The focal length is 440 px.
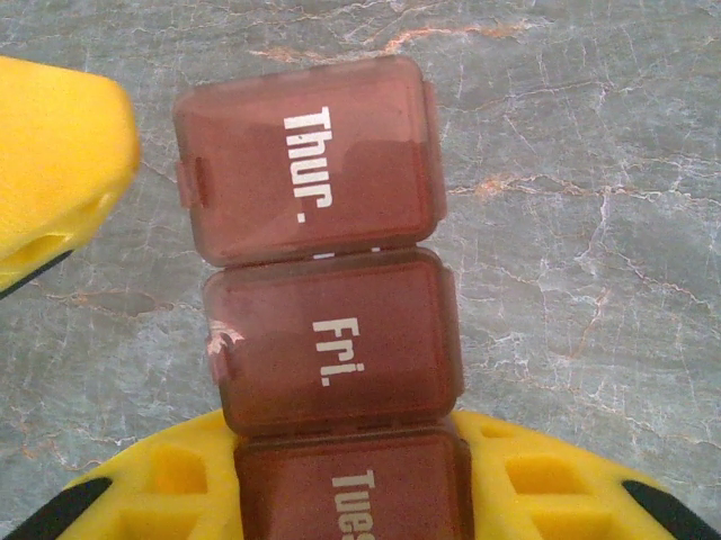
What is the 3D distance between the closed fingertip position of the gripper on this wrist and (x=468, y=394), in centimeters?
15.3

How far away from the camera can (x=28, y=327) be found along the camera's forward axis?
0.964ft

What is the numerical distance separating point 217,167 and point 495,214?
0.20 meters

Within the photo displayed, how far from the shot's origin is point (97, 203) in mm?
77

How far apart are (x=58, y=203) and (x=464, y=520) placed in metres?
0.09

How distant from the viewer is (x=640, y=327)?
0.729ft

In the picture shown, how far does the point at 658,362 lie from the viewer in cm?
21.8

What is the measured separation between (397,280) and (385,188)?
0.01 m

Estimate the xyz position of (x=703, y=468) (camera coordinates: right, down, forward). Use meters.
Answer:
(0.160, 0.096, 0.206)

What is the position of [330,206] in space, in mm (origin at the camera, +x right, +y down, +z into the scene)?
(-5, -9, 67)

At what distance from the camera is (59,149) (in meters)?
0.07

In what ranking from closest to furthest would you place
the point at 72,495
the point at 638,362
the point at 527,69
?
the point at 72,495, the point at 638,362, the point at 527,69

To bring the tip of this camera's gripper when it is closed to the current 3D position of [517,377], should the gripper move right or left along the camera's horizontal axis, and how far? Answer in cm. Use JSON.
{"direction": "right", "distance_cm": 7.9}

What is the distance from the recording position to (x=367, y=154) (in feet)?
0.21

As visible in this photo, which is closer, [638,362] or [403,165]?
[403,165]

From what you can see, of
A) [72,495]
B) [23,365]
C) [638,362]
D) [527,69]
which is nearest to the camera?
[72,495]

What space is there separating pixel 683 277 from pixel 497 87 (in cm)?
14.5

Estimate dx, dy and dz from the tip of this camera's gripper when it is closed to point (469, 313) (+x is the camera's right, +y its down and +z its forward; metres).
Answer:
(0.056, -0.010, 0.147)

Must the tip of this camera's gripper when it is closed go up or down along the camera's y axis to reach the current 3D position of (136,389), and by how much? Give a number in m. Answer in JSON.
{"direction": "down", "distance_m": 0.041}

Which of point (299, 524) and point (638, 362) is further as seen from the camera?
point (638, 362)

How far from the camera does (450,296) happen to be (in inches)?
2.73

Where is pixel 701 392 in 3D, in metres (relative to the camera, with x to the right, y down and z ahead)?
(0.163, 0.061, 0.212)

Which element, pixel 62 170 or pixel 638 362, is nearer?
pixel 62 170

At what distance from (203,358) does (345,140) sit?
0.23 metres

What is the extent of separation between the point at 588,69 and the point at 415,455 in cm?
26.1

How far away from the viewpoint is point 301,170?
0.07 m

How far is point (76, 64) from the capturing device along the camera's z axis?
327 mm
